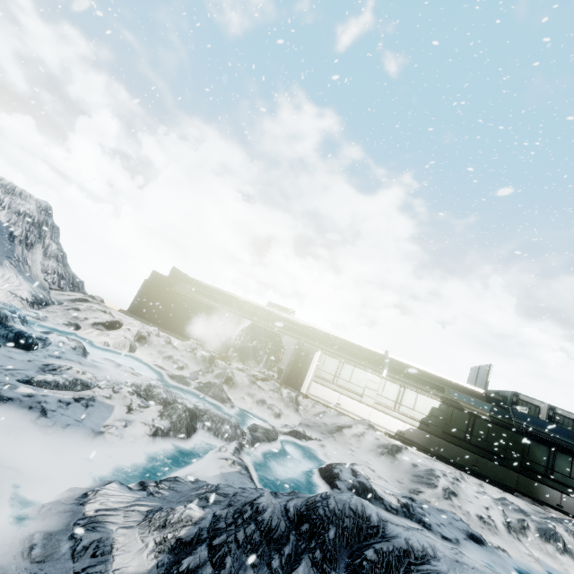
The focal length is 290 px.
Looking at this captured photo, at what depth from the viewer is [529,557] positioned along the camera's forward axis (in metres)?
8.43

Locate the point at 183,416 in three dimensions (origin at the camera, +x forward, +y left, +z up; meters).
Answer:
(6.62, 2.39, -2.99)

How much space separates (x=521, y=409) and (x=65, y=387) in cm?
2138

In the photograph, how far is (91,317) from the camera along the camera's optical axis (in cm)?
1434

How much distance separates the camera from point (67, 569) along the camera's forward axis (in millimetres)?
2482

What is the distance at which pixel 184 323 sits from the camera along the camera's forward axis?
19.9 metres

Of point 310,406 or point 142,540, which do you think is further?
point 310,406

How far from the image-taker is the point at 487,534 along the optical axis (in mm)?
8656

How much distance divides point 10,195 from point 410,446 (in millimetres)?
27471

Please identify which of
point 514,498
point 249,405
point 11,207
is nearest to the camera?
point 249,405

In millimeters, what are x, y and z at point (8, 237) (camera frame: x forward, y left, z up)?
(16141, 15661, 2799)

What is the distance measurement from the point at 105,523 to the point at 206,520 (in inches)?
42.7

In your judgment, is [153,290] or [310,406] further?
[153,290]

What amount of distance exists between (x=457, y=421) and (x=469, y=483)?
122 inches

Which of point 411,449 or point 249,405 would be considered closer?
point 249,405

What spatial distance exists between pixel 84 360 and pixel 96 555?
25.4 feet

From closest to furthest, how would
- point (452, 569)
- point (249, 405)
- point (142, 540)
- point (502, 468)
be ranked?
point (452, 569), point (142, 540), point (249, 405), point (502, 468)

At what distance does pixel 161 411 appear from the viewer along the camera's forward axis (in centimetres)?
649

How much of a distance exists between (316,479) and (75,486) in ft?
19.0

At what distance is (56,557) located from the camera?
257 centimetres

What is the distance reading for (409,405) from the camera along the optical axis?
15773 mm

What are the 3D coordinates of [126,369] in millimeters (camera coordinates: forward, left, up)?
(9820, 5509, -2808)

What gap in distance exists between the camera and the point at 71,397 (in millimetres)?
5539
